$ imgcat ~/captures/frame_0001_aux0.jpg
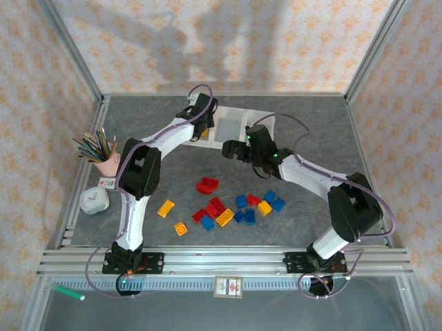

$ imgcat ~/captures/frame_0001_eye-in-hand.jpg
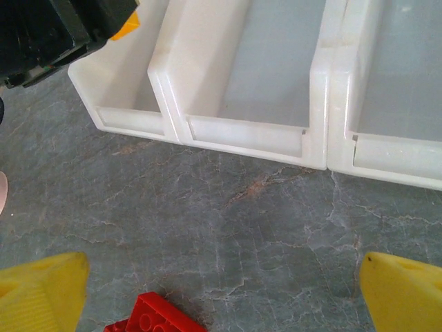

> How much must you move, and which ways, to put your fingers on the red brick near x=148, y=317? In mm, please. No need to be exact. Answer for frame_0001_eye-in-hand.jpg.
left 62 millimeters; down 138 millimeters; forward 74 millimeters
